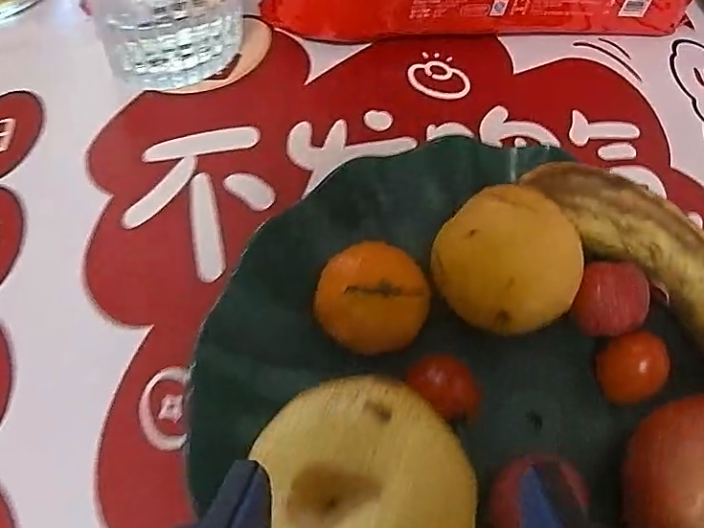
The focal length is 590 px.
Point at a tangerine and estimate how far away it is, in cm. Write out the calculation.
Location: (373, 297)
Endpoints: (322, 269), (423, 325)
Size in pixels = √((423 − 322)² + (325 − 269)²) = 115 px
Real size ≈ 4.0 cm
Distance = focal length × real size / size in pixels = 590 × 4.0 / 115 = 20.5 cm
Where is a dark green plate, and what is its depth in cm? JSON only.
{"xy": [286, 235], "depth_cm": 21.6}
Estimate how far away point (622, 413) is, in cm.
22.4
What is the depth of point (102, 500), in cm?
19.4
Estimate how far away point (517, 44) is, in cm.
31.9
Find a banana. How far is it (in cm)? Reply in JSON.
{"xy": [679, 273], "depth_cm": 21.5}
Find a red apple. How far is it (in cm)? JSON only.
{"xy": [703, 484], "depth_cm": 16.5}
